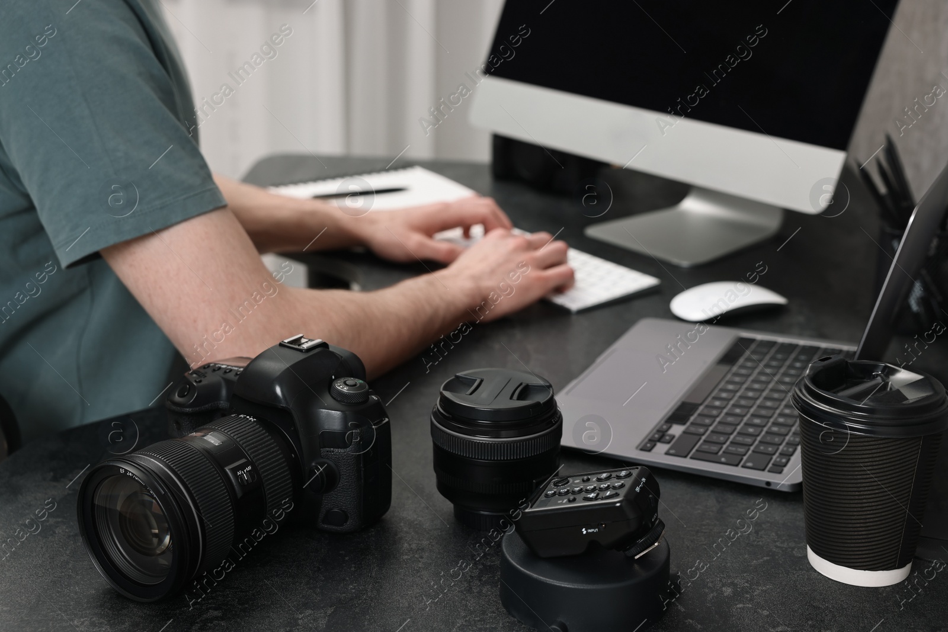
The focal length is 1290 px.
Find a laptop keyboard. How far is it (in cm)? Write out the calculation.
Location: (743, 407)
Edge pixels: (669, 455), (830, 347)
Size in the image = √((830 - 669)² + (455 - 347)²) = 194 px
Real size ≈ 14.0 cm
Depth = focal length · real size / size in the image = 1290 · 14.0 / 194 = 93.1 cm
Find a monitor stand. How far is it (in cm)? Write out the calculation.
Location: (693, 228)
Edge pixels: (589, 236), (782, 219)
Size in the image = √((782 - 589)² + (236 - 219)²) = 194 px
Real size ≈ 19.9 cm
Depth = focal length · real size / size in the image = 1290 · 19.9 / 194 = 132.3 cm
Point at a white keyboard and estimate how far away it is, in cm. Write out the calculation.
Location: (587, 275)
Edge pixels: (435, 235), (657, 284)
Size in the image = √((657 - 435)² + (284 - 235)²) = 227 px
Real size ≈ 20.7 cm
Depth = focal length · real size / size in the image = 1290 · 20.7 / 227 = 117.6 cm
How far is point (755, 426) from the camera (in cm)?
90.8
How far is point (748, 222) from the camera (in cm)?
131.8
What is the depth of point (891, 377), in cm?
78.3
